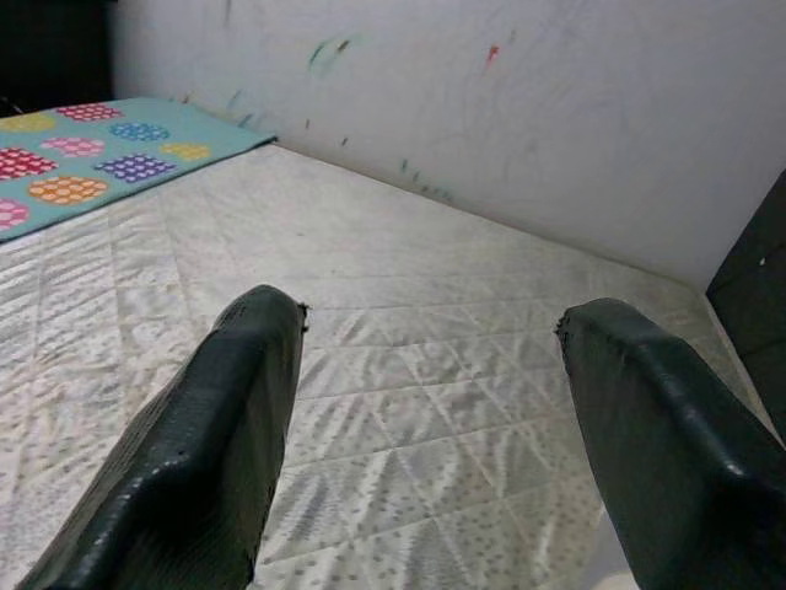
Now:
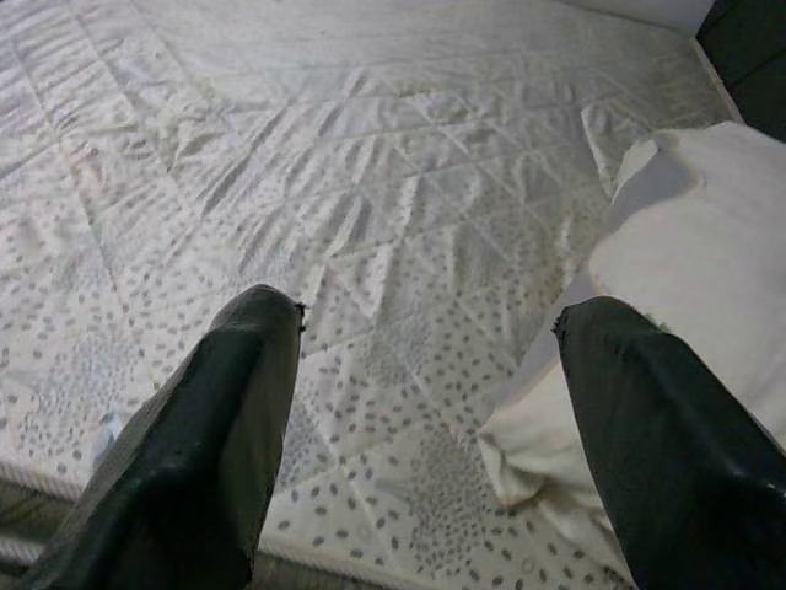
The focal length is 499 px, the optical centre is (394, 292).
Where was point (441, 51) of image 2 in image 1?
[445, 295]
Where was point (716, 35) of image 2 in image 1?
[725, 297]
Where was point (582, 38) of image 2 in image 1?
[590, 288]
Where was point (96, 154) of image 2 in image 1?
[64, 398]
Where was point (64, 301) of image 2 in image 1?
out of view
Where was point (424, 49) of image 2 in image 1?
[428, 293]
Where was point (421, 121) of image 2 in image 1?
[408, 378]
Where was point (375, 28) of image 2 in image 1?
[385, 268]
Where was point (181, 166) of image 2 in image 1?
hidden
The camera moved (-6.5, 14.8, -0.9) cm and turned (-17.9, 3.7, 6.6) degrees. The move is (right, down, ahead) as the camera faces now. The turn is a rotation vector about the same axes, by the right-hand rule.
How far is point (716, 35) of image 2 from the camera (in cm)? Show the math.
In image 1: (725, 297)
Lens distortion: small
Without the rotation = (725, 297) rotated by (17.9, -3.7, -6.6) degrees = (687, 102)
Parallax in y = 102 - 35 = 67 px
Pixels from centre = 102 - 292 = -190 px
Depth = (focal length × move down - pixels from centre × move ahead) / parallax = (499 × 14.8 - (-190) × (-0.9)) / 67 = (7385.2 - 171) / 67 = 7214.2 / 67 = 107.7 cm
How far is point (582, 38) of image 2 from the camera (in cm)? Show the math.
In image 1: (590, 288)
Lens distortion: small
Without the rotation = (590, 288) rotated by (17.9, -3.7, -6.6) degrees = (553, 107)
Parallax in y = 107 - 38 = 69 px
Pixels from centre = 107 - 292 = -185 px
Depth = (focal length × move down - pixels from centre × move ahead) / parallax = (499 × 14.8 - (-185) × (-0.9)) / 69 = (7385.2 - 166.5) / 69 = 7218.7 / 69 = 104.6 cm
